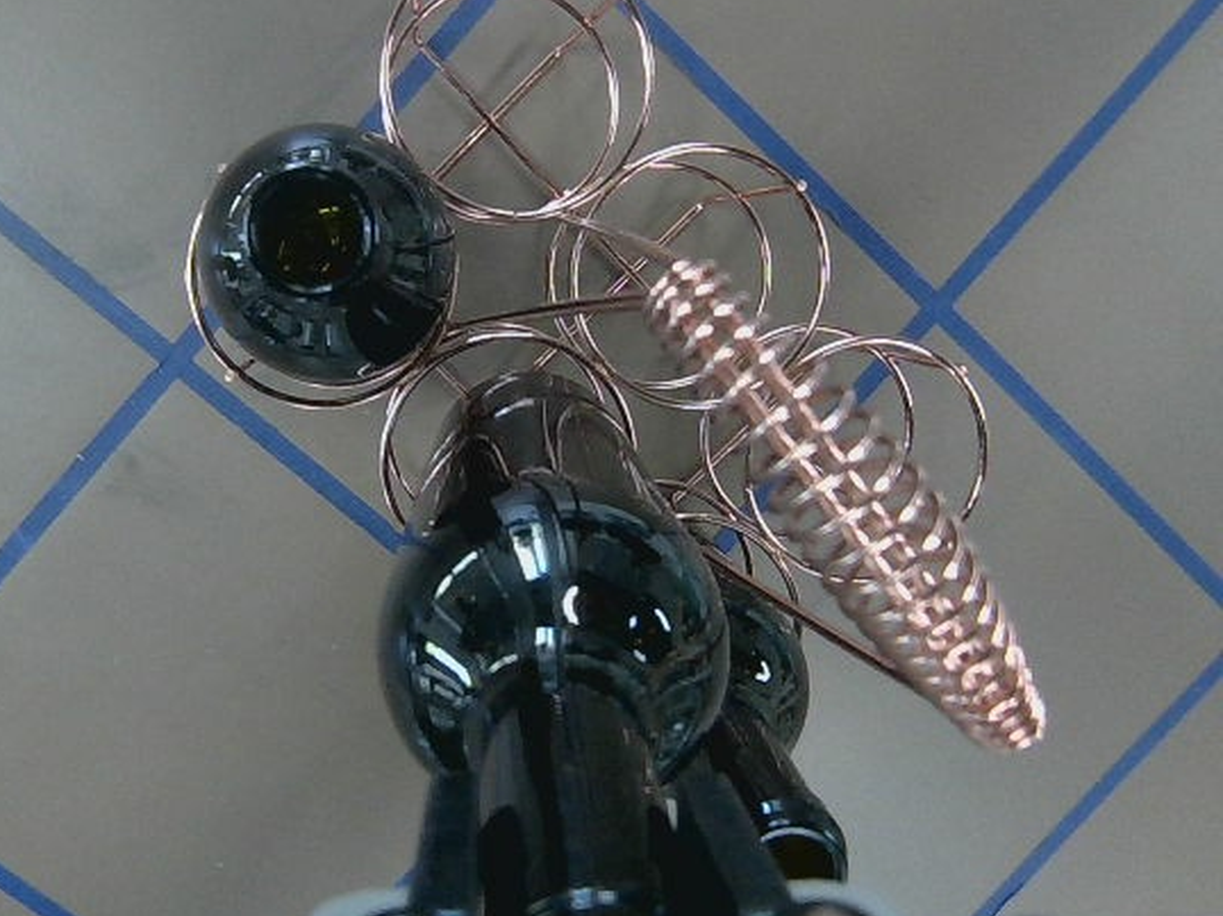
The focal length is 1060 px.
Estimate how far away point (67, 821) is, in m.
0.485
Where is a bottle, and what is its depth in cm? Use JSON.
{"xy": [355, 203], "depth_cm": 27.2}
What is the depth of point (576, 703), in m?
0.172
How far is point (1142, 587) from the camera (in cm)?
50.5
